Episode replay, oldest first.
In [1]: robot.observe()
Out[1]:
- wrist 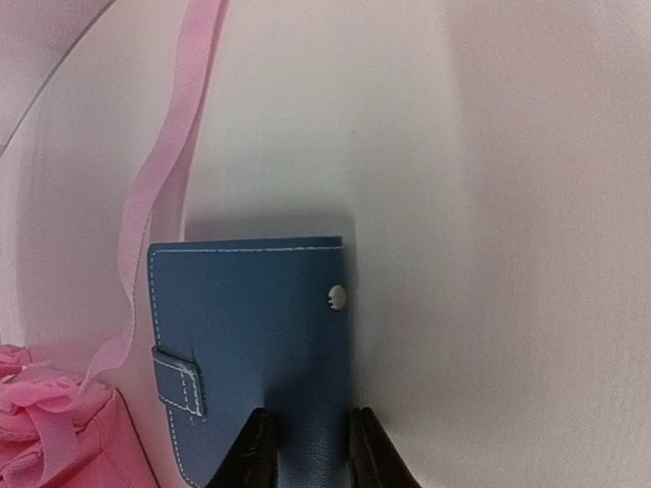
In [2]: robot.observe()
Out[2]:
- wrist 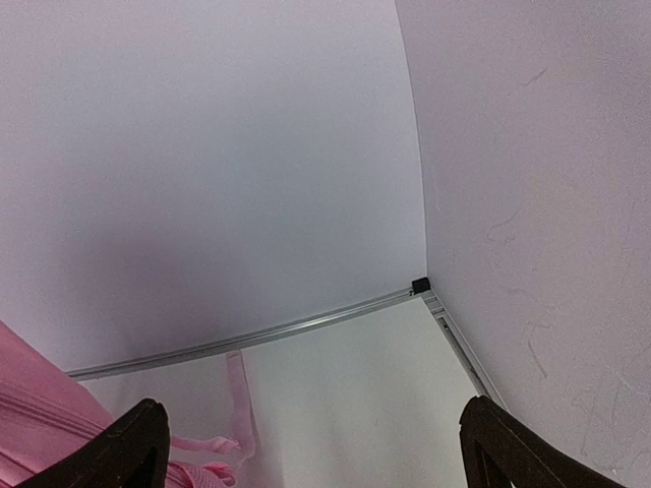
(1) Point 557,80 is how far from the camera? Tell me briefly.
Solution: That's 192 mm.
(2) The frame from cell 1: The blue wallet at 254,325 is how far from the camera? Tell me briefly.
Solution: It's roughly 91 mm from the lens.
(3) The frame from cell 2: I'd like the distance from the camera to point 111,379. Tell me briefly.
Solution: Approximately 554 mm.
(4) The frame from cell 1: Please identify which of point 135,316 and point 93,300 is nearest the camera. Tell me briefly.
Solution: Looks like point 135,316.
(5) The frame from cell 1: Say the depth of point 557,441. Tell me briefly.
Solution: Somewhere near 69 mm.
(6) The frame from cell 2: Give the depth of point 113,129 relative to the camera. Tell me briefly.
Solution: Approximately 402 mm.
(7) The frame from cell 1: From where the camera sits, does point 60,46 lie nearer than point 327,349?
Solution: no
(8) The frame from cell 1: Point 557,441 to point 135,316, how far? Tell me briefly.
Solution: Around 182 mm.
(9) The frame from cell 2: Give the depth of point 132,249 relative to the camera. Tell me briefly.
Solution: Around 492 mm.
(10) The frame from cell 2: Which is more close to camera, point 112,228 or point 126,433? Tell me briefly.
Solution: Point 126,433, by the look of it.
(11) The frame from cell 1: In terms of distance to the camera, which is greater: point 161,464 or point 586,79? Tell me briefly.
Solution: Point 161,464 lies farther out.
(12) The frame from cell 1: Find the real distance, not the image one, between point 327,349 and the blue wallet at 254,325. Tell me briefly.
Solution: Straight line: 21 mm.
